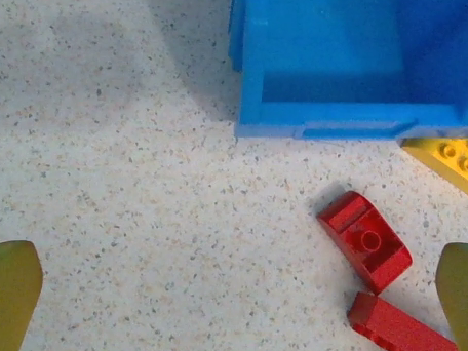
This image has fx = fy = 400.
**To grab the red block at [355, 225] from the side while staying clear of the yellow lego at [464, 161], approach from its left or right side, camera's view?**
left

**In this frame rotated by 180 degrees, is the red block at [355, 225] to the right or left of the yellow lego at [464, 161]?**
right

